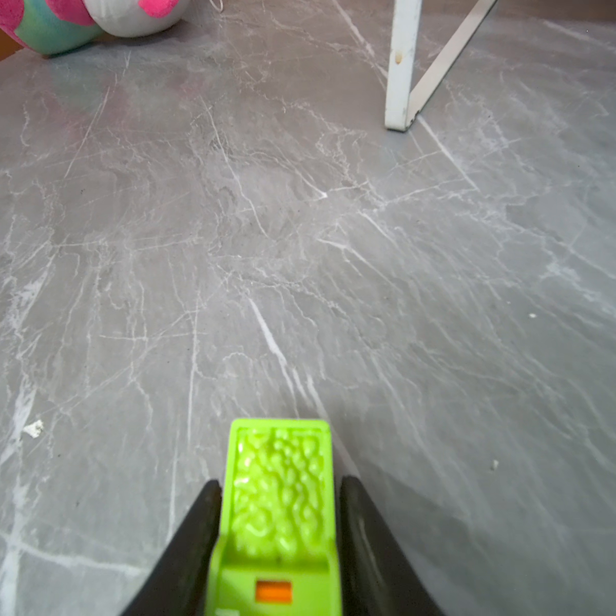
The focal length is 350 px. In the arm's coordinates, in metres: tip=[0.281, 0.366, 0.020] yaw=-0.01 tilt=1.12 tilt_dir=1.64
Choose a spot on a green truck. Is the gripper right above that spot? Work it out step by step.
Green truck: at (280, 506)
Going straight down, the gripper lands at: (284, 498)
Offset right in the image ≈ 0.002 m
Offset up in the image ≈ -0.005 m
Image right, in the arm's axes = (cos(yaw), sin(yaw)) = (cos(-0.01), sin(-0.01)) = (1.000, -0.010)
Image up, in the arm's axes = (-sin(yaw), cos(yaw)) = (0.010, 1.000)
Move = offset right * image right + offset up * image up = 0.002 * (1.000, -0.010) + (-0.005) * (0.010, 1.000) = (0.002, -0.005) m
Goal = tip + move = (0.281, 0.366) + (0.002, -0.005) = (0.283, 0.361) m
Length of the move = sqrt(0.002^2 + (-0.005)^2) = 0.005 m
Lined up (within 0.02 m)? 0.005 < 0.02, so yes
